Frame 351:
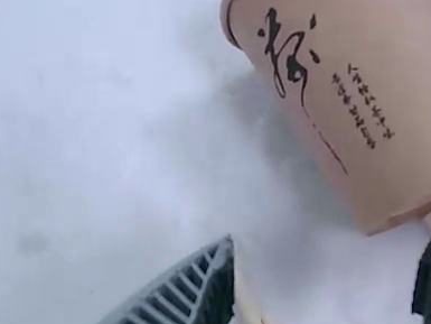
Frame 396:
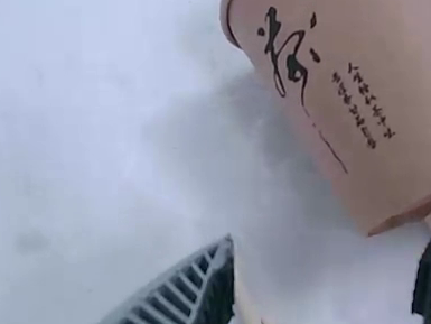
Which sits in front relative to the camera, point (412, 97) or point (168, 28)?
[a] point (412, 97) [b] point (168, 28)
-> [a] point (412, 97)
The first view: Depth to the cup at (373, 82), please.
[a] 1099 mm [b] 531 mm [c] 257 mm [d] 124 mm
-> [d] 124 mm
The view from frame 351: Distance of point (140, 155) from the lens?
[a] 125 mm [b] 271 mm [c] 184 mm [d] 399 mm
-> [c] 184 mm
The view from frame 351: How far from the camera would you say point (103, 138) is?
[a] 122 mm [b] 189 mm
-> [b] 189 mm
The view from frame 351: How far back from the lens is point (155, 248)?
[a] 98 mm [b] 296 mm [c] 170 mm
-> [c] 170 mm
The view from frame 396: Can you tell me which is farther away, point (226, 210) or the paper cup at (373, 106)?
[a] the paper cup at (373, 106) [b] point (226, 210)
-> [b] point (226, 210)
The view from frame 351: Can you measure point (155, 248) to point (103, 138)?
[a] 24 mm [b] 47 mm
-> [b] 47 mm
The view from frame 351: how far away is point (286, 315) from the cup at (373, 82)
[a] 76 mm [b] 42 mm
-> [a] 76 mm
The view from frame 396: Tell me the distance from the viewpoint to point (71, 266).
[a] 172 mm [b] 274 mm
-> [a] 172 mm
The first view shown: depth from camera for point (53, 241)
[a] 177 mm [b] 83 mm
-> [a] 177 mm
